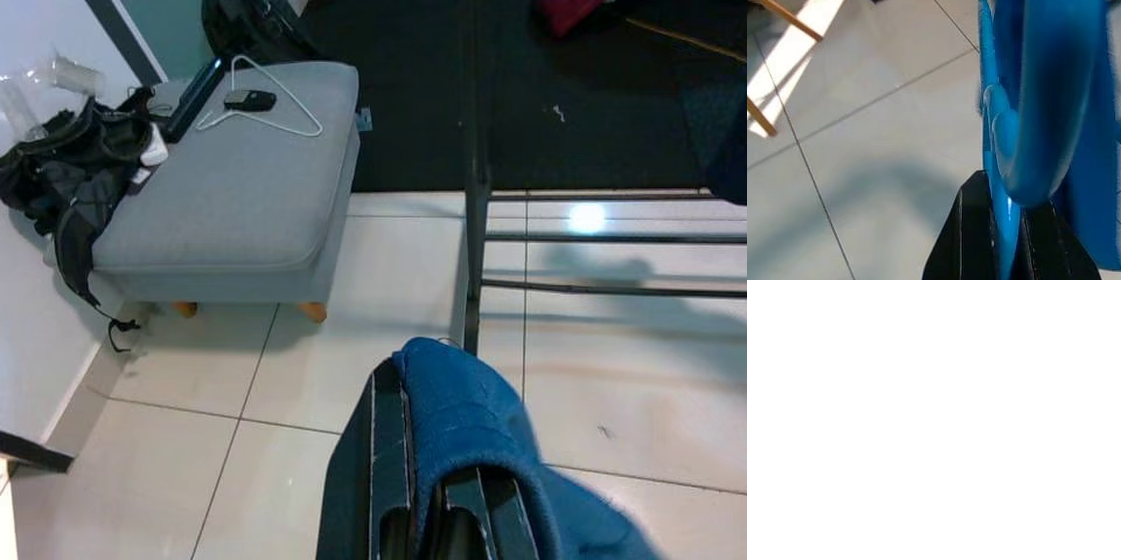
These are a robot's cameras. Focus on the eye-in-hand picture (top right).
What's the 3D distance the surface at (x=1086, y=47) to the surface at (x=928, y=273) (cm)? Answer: 5.0 cm
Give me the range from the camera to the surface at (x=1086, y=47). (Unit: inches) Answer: 2.7 in
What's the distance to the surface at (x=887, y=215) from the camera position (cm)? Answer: 95.2 cm
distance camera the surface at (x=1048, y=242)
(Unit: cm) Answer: 7.2 cm
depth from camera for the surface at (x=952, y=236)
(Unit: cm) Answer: 7.5 cm
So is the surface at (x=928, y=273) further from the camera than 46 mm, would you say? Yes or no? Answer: yes
